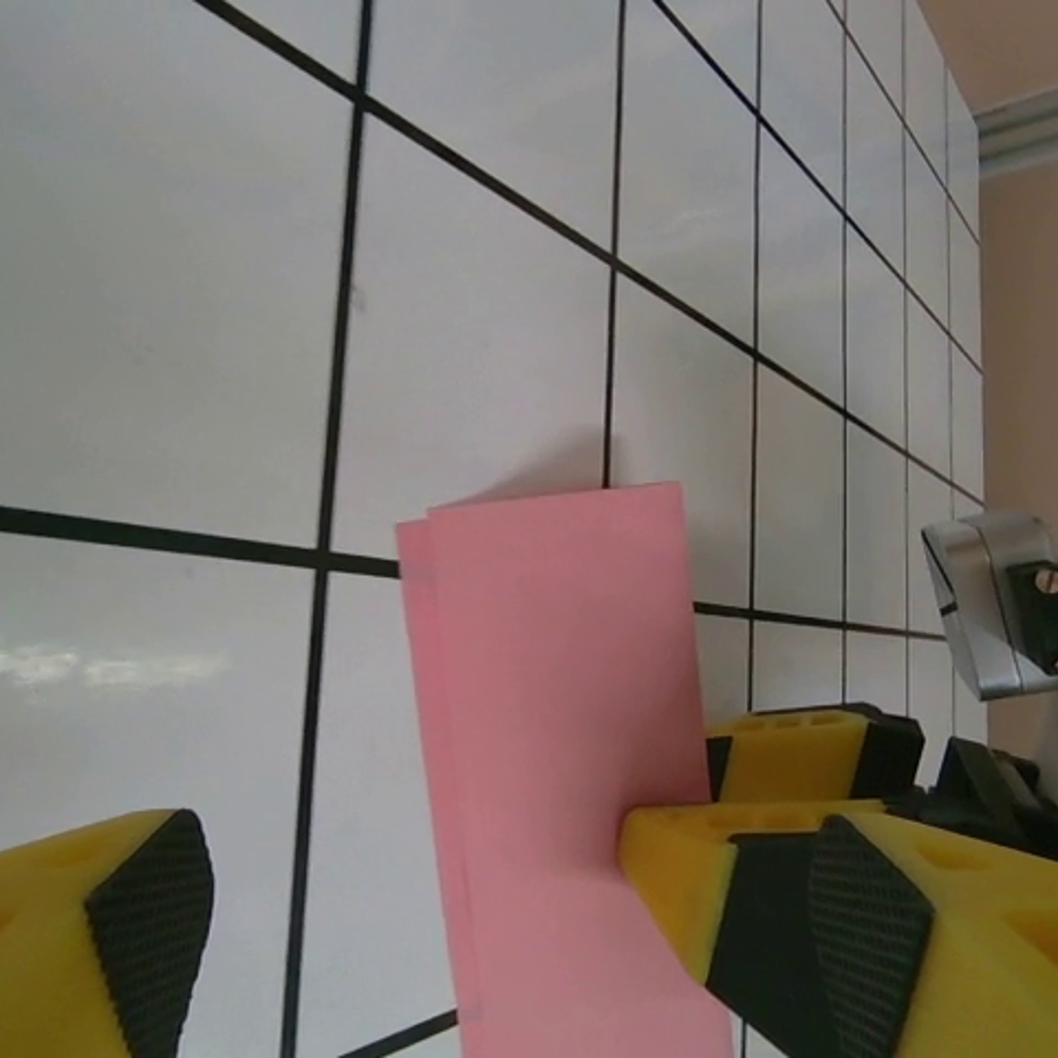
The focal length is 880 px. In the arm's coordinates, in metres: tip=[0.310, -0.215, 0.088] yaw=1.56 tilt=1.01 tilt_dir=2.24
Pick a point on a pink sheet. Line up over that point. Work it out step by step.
Pink sheet: at (547, 728)
Spot straight below the gripper: (136, 771)
Gap right in the image ≈ 0.104 m
Gap up in the image ≈ -0.002 m
Image right, in the arm's axes = (cos(yaw), sin(yaw)) = (cos(1.56), sin(1.56)) = (0.011, 1.000)
Image up, in the arm's axes = (-sin(yaw), cos(yaw)) = (-1.000, 0.011)
Move = gap right * image right + gap up * image up = 0.104 * (0.011, 1.000) + (-0.002) * (-1.000, 0.011) = (0.003, 0.104) m
New position = tip + move = (0.310, -0.215) + (0.003, 0.104) = (0.313, -0.111) m
Length of the move = sqrt(0.003^2 + 0.104^2) = 0.104 m
Lined up already (within 0.02 m)? 0.104 >= 0.02, so no
